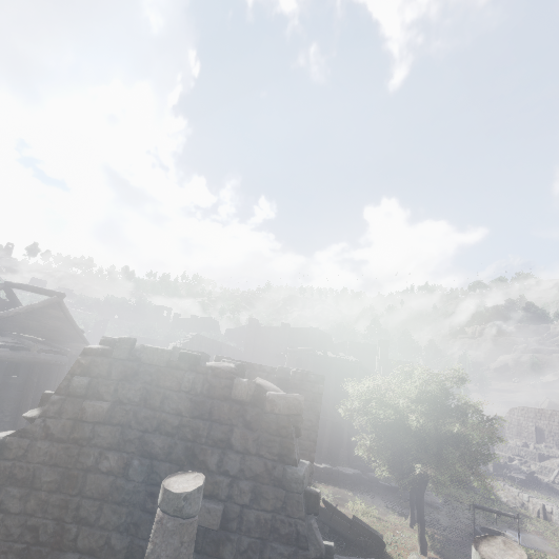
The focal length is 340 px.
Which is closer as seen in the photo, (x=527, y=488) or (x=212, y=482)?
(x=212, y=482)

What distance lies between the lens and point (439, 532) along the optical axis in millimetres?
19434

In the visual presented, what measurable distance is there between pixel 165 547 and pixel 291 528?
123 inches

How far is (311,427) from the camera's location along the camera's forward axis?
1238 cm

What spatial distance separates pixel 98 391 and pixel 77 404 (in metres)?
0.46

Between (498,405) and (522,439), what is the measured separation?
128 ft

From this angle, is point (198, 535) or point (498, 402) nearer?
point (198, 535)

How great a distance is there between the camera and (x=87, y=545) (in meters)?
6.02

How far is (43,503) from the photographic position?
624 centimetres

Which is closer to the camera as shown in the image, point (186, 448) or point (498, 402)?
point (186, 448)

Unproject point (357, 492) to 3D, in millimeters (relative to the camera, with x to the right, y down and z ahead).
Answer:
(5381, 14810, 23692)

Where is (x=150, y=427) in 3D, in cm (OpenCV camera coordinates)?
(-252, 290, 657)

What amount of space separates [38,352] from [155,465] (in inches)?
572

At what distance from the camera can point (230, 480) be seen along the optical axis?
627 centimetres

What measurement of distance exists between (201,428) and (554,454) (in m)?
48.5

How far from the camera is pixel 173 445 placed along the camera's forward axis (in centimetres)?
647

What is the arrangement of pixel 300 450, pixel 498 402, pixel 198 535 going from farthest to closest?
pixel 498 402 → pixel 300 450 → pixel 198 535

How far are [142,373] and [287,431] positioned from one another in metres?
3.14

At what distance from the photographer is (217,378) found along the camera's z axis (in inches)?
267

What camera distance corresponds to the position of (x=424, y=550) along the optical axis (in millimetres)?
15713

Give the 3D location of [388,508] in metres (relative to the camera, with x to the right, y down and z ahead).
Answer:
(6.92, 14.61, 21.70)

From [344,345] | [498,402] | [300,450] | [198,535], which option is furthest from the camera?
[498,402]

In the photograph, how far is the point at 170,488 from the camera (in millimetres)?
3884
